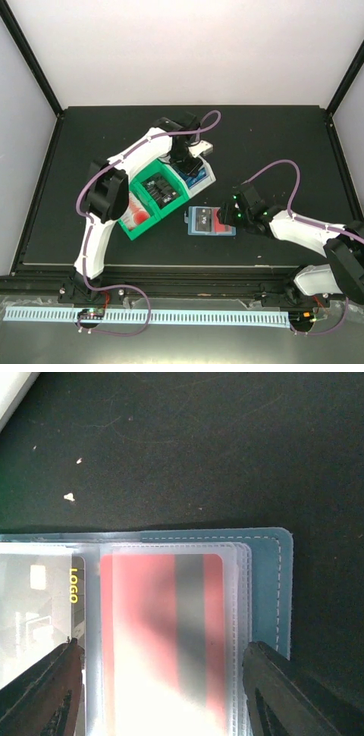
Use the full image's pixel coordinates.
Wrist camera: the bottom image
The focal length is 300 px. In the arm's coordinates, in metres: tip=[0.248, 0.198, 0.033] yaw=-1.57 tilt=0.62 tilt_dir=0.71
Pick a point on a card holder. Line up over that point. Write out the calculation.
Card holder: at (267, 577)
Going straight down, the gripper lands at: (177, 646)
Error right in the picture ≈ 0.030 m
Error up in the picture ≈ 0.026 m
Picture right, in the arm's axes = (cos(yaw), sin(yaw)) = (cos(-1.57), sin(-1.57)) = (0.001, -1.000)
Picture up, in the arm's axes = (-sin(yaw), cos(yaw)) = (1.000, 0.001)
Move = error right · picture right + error up · picture up = 0.030 · (0.001, -1.000) + 0.026 · (1.000, 0.001) = (0.026, -0.030) m
Target = tip + move = (0.248, 0.198) + (0.026, -0.030) = (0.274, 0.168) m
Distance to move = √(0.026² + (-0.030)²) = 0.040 m
Lined up before the move (within 0.02 m)? 0.040 ≥ 0.02, so no
